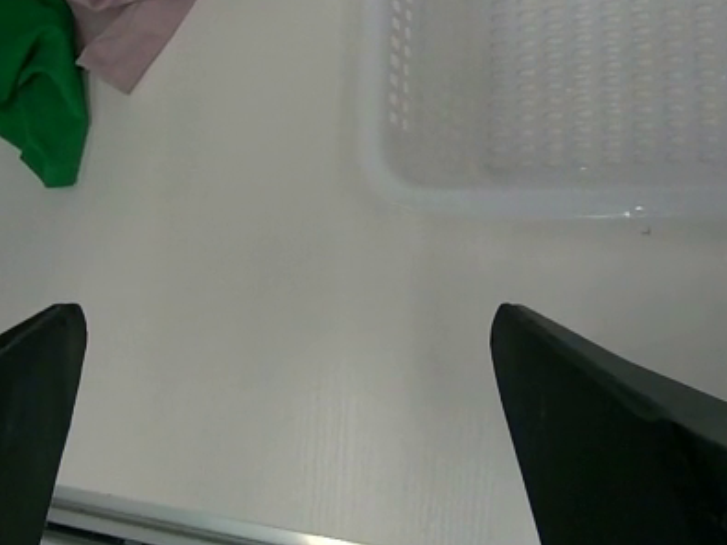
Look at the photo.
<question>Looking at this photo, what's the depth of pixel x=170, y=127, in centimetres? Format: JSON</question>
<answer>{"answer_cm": 52.6}</answer>
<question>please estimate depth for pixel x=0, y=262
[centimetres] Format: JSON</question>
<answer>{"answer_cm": 56.5}</answer>
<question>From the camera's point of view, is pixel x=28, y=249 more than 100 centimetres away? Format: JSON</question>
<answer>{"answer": false}</answer>
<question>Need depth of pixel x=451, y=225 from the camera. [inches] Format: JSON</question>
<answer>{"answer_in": 17.6}</answer>
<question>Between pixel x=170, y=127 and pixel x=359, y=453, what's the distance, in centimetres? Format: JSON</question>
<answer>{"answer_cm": 27.2}</answer>
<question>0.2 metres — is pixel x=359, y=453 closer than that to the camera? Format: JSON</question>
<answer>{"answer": false}</answer>
